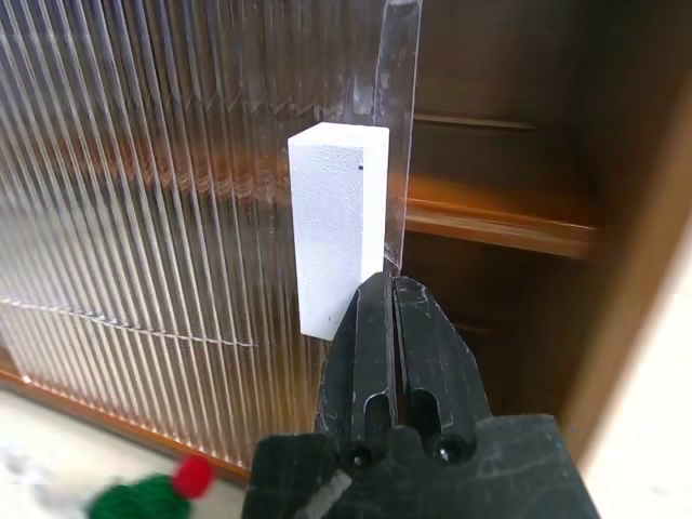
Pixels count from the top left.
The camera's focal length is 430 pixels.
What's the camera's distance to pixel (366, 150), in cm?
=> 9.5
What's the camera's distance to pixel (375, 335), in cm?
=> 8.3
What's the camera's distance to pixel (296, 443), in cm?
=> 6.2
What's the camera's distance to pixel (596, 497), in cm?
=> 12.5
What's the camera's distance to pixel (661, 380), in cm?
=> 10.3
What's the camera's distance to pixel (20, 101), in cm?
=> 16.9
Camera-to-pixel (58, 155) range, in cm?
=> 16.8
